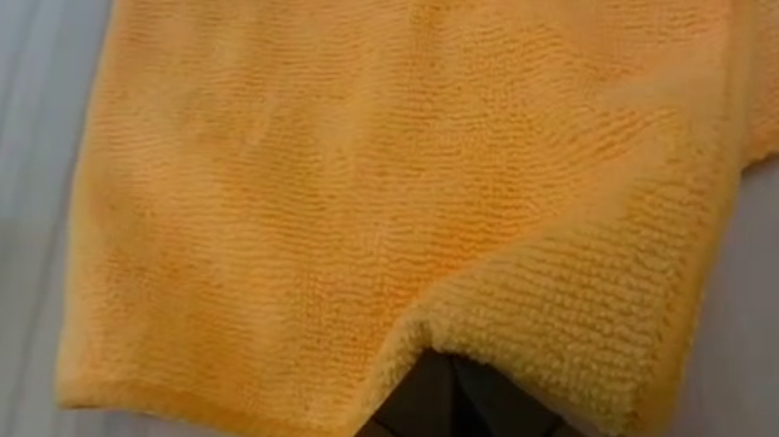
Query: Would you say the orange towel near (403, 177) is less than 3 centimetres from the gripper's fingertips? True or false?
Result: False.
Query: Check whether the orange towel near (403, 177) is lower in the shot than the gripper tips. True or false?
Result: False.
